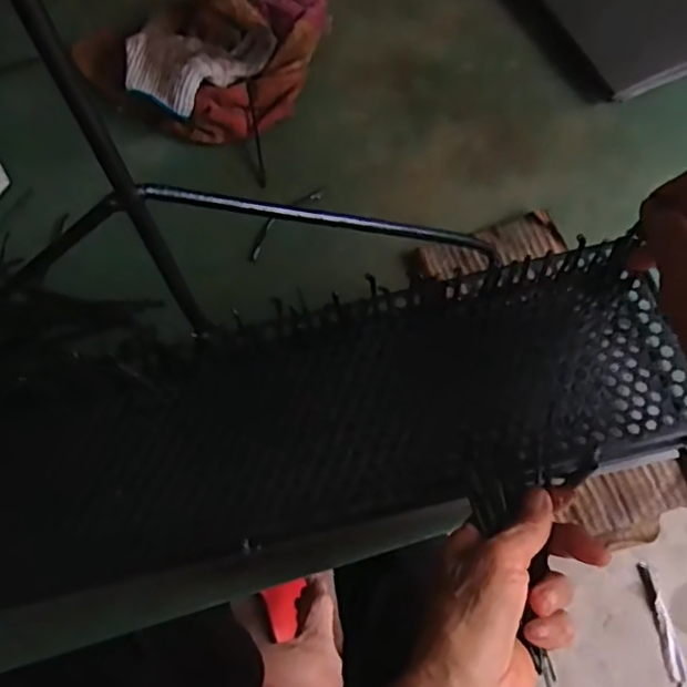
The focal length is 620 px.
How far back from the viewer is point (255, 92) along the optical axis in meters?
0.583

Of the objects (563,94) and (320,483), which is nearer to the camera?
(320,483)

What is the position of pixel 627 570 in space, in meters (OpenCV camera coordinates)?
(0.456, 0.363, 0.987)

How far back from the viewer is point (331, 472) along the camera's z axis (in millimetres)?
387

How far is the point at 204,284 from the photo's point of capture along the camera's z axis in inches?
19.84

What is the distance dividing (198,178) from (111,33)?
223 millimetres

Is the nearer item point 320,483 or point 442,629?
point 442,629

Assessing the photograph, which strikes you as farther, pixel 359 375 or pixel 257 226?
pixel 257 226

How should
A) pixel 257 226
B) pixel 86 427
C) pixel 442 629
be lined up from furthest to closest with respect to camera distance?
pixel 257 226 > pixel 86 427 > pixel 442 629

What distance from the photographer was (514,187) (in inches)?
22.03

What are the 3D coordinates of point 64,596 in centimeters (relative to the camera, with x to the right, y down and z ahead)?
(-18.6, 16.9, 41.0)

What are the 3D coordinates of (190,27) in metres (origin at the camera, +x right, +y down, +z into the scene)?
(-0.152, -0.314, 0.612)

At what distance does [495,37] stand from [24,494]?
1.913ft

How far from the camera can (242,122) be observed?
1.904 feet

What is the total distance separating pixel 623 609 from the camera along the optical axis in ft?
3.119

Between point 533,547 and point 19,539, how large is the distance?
0.323 metres

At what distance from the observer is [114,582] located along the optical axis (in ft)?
1.341

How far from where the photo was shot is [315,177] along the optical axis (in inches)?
22.36

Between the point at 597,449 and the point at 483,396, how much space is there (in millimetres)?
76

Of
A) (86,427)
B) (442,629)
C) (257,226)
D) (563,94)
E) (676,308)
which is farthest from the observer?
(563,94)

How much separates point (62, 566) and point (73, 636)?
63mm

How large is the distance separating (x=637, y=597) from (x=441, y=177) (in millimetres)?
764

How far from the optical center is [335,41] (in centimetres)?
62.7
